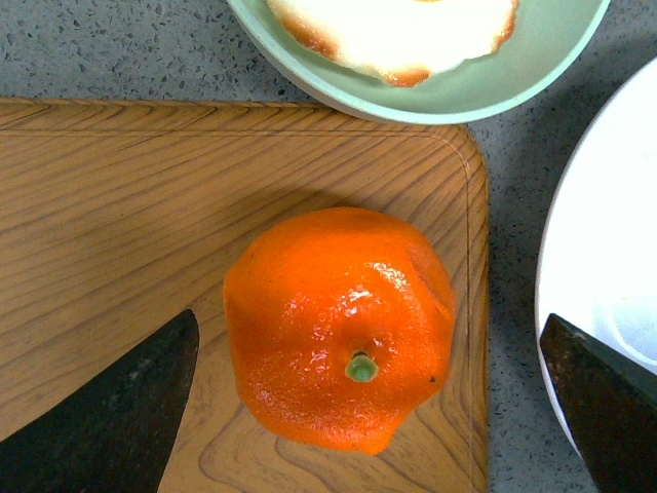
[INFO] the spot at (532, 22) distance from lens: 0.15 m
[INFO] the spot at (246, 392) depth (from camera): 0.11 m
[INFO] the spot at (273, 274) depth from viewpoint: 0.11 m
[INFO] the spot at (343, 279) camera distance: 0.11 m
[INFO] the spot at (524, 343) depth value: 0.19 m
